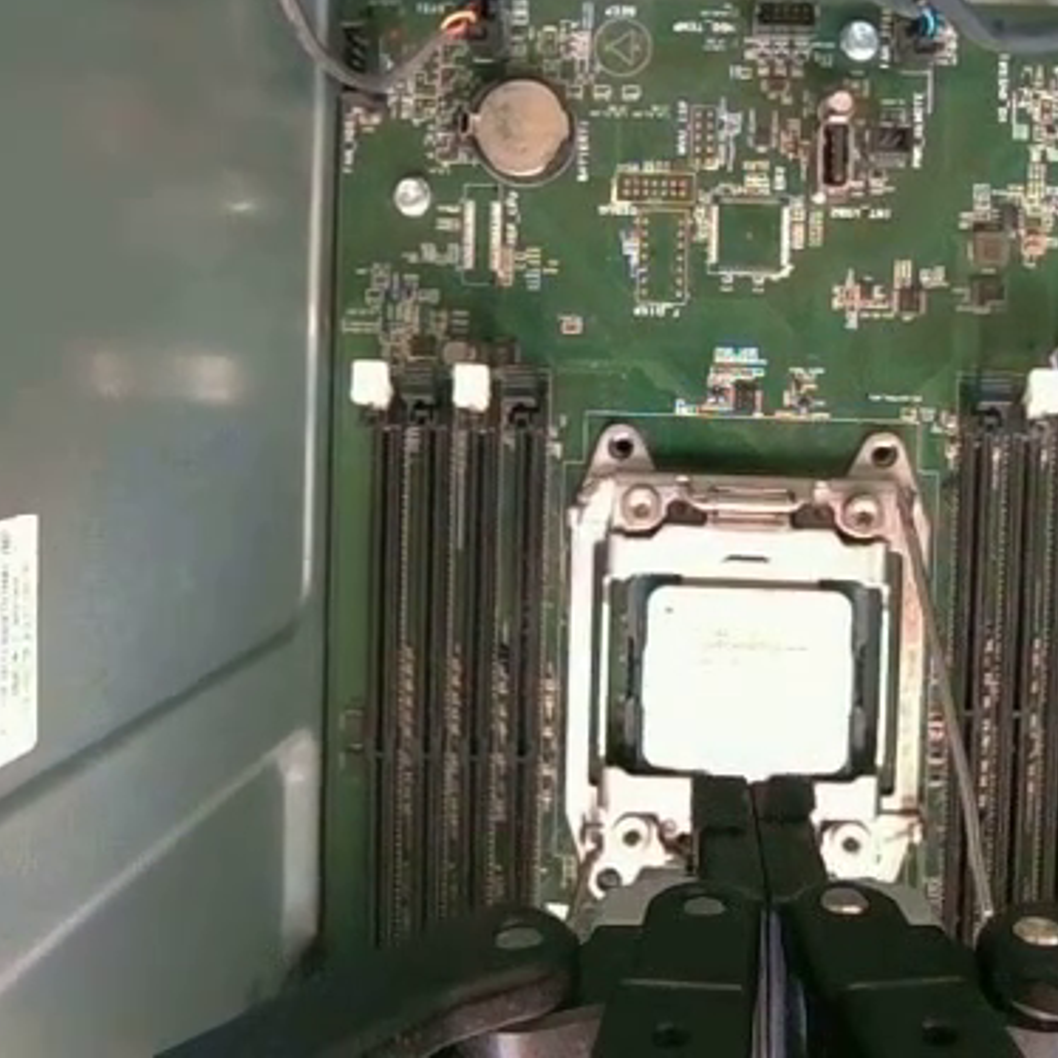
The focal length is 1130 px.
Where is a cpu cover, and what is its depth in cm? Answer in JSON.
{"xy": [739, 524], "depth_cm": 23.4}
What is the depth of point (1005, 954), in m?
0.104
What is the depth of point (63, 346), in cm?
14.6
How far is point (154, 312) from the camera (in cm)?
17.0
